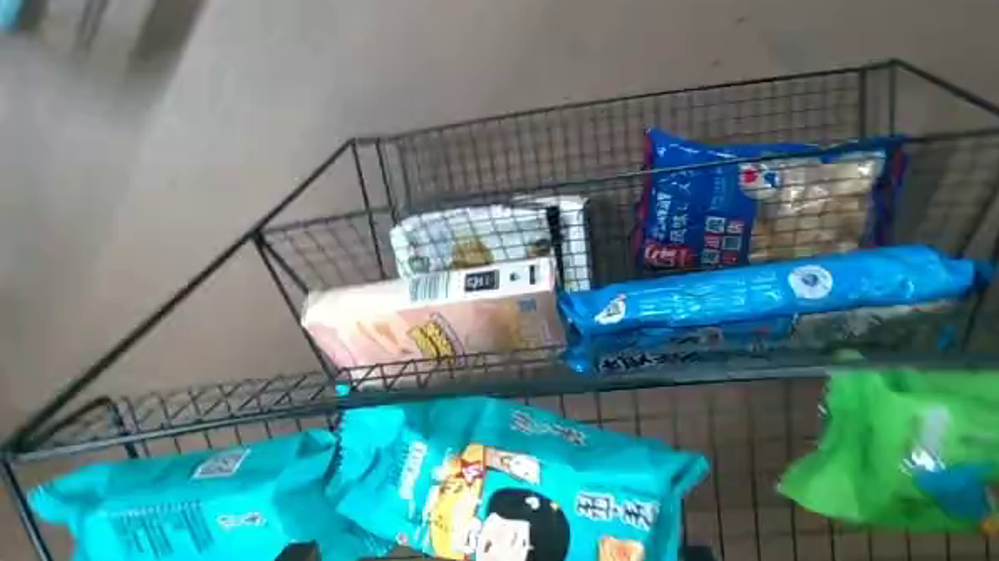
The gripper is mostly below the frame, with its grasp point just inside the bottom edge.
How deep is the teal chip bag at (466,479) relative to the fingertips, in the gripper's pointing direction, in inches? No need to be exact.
2 inches
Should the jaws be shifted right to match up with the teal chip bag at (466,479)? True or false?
false
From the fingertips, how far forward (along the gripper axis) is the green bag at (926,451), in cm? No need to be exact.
2 centimeters
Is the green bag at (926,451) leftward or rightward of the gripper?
right
